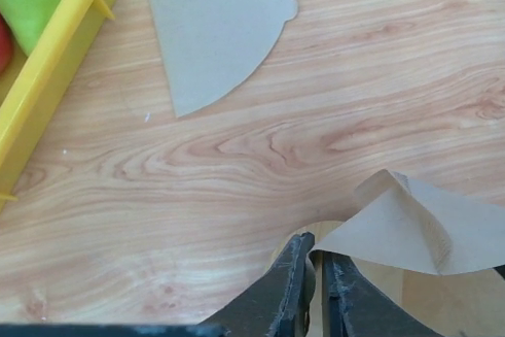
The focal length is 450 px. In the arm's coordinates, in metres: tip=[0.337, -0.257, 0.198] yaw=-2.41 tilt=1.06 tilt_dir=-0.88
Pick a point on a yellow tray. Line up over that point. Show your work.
Yellow tray: pixel (23, 95)
Where the gripper would land: (295, 256)
Gap right in the picture ≈ -0.170 m
Gap up in the picture ≈ 0.092 m
Picture right, in the arm's axes = (cos(yaw), sin(yaw)) = (cos(-2.41), sin(-2.41)) = (-0.744, -0.668)
Picture up, in the arm's axes = (-sin(yaw), cos(yaw)) = (0.668, -0.744)
Move = gap right × picture right + gap up × picture up = -0.170 × (-0.744, -0.668) + 0.092 × (0.668, -0.744) = (0.188, 0.045) m
Goal = tip + move = (0.337, -0.257) + (0.188, 0.045) = (0.525, -0.212) m
Distance to move = √(0.188² + 0.045²) = 0.193 m
Already lined up (within 0.02 m)? 0.193 ≥ 0.02, so no
